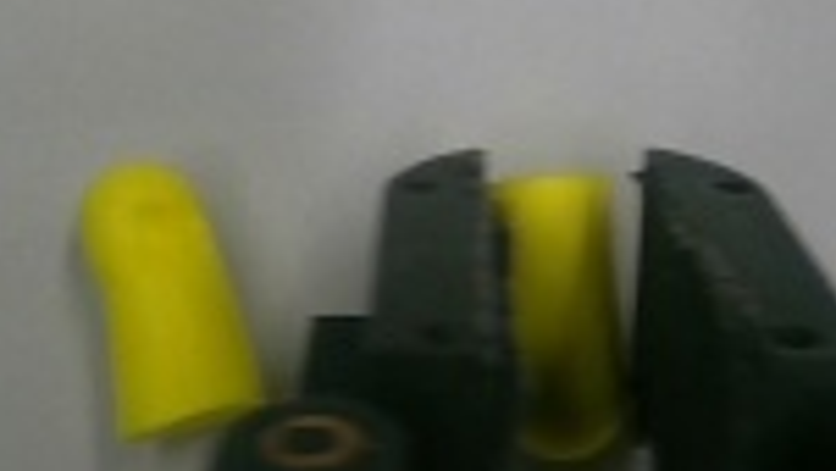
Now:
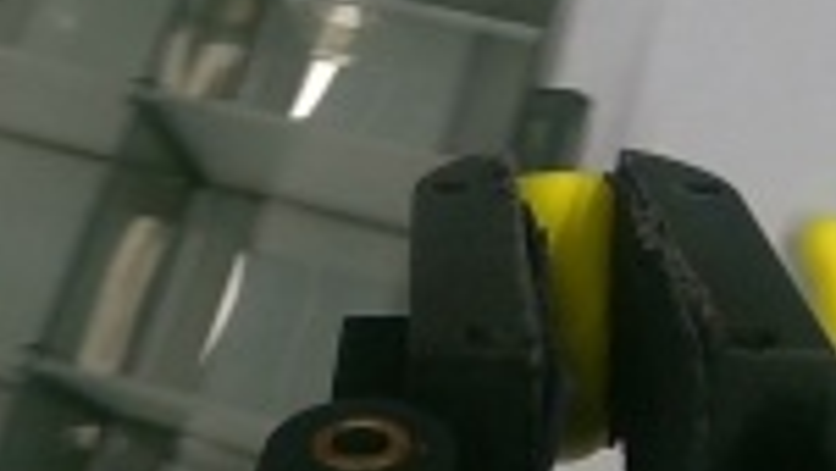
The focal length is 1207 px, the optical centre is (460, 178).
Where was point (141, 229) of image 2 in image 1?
out of view
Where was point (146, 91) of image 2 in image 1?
out of view
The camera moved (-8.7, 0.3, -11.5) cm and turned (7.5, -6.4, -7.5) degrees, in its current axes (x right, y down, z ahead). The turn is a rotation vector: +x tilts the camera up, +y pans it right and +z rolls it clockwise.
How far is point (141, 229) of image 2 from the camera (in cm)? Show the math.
Match in image 1: out of view, so can't triangulate
Depth by eye ≈ 21.9 cm
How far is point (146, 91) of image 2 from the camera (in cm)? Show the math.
Match in image 1: out of view, so can't triangulate
Depth by eye ≈ 20.4 cm
